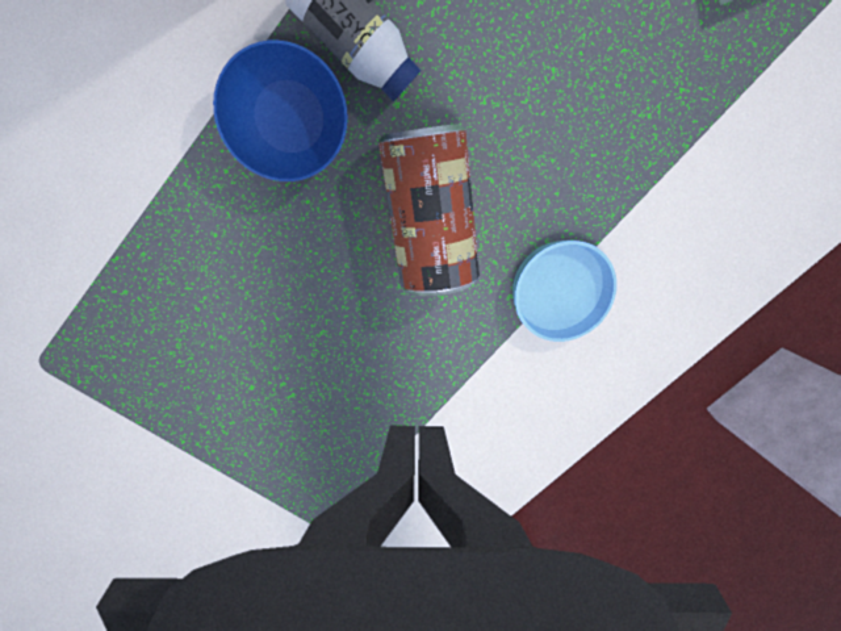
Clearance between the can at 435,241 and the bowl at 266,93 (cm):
2.5
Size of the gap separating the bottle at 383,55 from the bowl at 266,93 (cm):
1.1
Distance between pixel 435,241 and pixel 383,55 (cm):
13.2
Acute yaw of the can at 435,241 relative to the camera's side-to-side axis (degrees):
82
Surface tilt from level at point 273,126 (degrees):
0
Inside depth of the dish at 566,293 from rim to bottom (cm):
1.6
